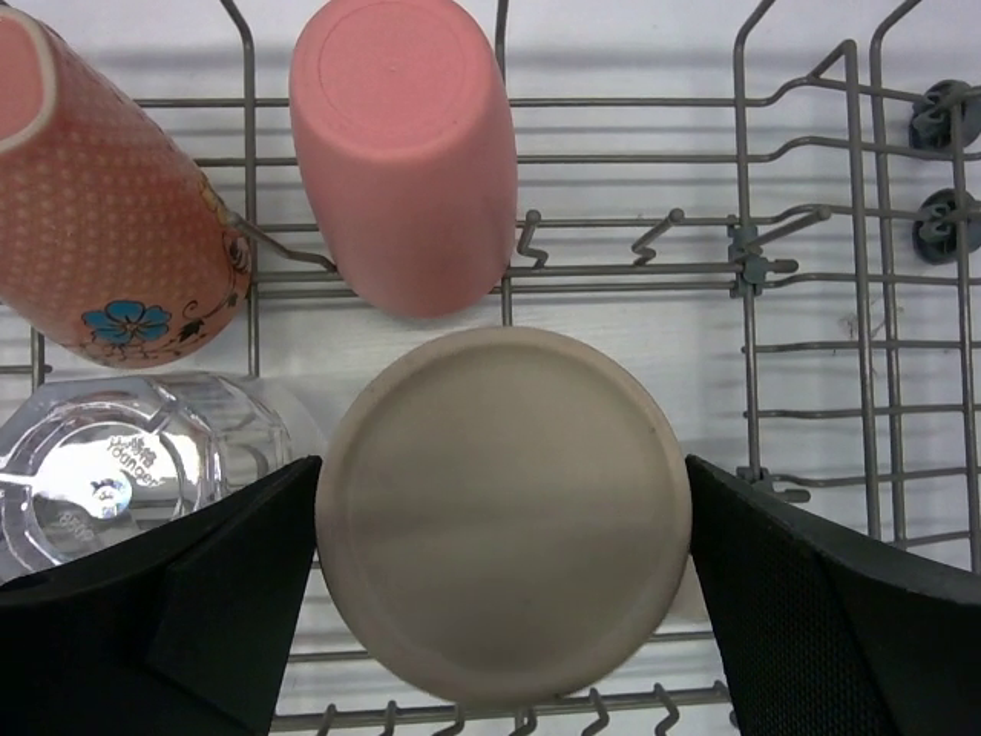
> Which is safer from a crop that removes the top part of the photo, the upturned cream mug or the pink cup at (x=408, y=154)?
The upturned cream mug.
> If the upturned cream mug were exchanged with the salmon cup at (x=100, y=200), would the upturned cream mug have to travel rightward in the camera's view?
No.
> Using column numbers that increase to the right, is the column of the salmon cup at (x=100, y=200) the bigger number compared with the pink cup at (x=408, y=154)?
No.
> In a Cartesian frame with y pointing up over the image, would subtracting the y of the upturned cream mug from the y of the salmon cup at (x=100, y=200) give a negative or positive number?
Positive.
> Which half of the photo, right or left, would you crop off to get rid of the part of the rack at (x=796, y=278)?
Right.
